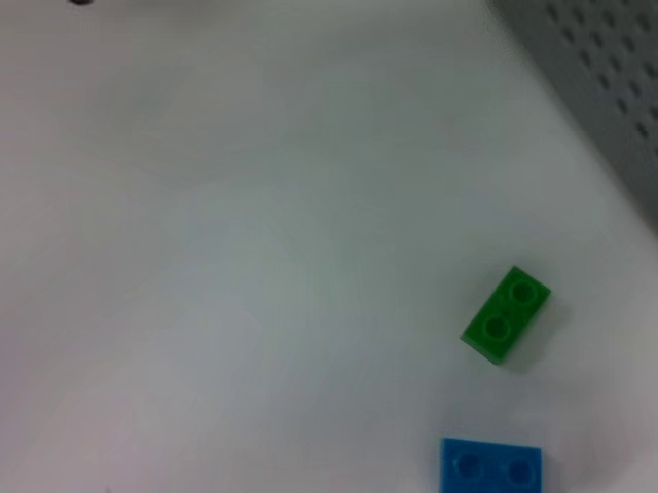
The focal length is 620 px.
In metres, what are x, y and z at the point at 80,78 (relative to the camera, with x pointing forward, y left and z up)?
(0.263, 0.106, 0.071)

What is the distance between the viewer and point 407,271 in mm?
232

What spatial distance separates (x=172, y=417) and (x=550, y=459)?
0.428ft

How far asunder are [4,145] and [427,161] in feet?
0.56

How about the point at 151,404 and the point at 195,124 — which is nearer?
the point at 151,404

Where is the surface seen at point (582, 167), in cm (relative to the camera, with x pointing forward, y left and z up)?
(24.0, -9.4, 3.1)

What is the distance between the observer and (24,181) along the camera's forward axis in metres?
0.25

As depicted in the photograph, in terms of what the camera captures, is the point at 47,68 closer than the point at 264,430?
No

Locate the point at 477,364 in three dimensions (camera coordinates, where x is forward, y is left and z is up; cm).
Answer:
(22.1, -5.0, -4.1)

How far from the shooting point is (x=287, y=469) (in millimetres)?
213

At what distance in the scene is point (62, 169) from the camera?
0.25 metres

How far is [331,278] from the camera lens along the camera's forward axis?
232 mm

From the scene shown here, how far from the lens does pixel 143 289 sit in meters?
0.23

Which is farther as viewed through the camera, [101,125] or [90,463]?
[101,125]

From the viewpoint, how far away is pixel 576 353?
221mm

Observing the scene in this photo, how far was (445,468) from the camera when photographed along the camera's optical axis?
203mm

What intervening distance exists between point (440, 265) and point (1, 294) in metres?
0.17

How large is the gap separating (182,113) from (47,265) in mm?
79

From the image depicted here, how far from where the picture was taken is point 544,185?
0.24m

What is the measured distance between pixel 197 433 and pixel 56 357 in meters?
0.06

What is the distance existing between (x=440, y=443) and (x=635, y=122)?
12.3 cm
